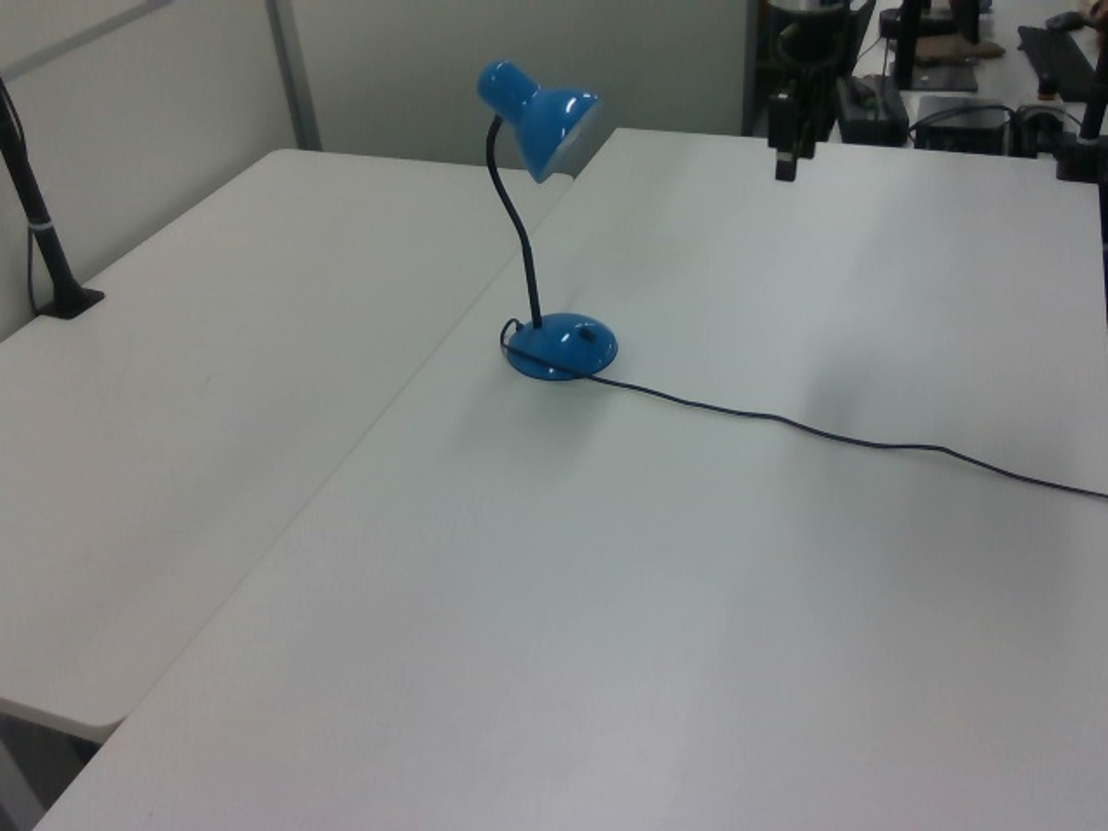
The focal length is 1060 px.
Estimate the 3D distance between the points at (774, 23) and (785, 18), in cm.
1.1
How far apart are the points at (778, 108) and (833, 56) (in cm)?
7.5
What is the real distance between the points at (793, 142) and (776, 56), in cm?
8.8
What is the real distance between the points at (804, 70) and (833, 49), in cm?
3.4
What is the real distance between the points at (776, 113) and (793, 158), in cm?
6.7
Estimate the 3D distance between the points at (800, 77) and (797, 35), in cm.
4.1
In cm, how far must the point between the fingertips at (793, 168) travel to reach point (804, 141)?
3.7
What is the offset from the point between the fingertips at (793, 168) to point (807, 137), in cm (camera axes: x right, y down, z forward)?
1.6, -3.6, 0.5
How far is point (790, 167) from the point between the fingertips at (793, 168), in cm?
4.2
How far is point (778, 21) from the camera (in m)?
1.048
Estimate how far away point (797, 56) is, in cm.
105.2
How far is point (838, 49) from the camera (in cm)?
105.8
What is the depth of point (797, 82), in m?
1.065
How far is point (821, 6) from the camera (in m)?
1.013
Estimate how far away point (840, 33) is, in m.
1.049
